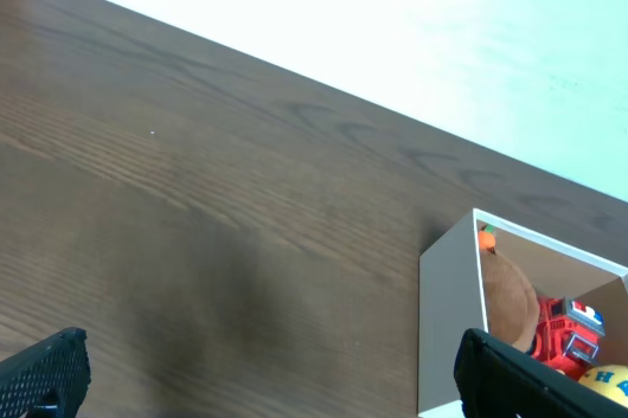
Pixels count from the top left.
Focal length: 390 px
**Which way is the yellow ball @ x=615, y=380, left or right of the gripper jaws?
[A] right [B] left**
A

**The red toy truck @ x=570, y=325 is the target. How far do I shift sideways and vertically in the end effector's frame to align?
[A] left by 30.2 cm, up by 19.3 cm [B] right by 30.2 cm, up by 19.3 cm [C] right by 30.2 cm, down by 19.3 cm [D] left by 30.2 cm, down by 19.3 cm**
C

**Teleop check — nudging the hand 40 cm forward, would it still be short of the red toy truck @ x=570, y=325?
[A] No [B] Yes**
A

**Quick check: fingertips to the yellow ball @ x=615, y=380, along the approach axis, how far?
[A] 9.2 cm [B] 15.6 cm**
B

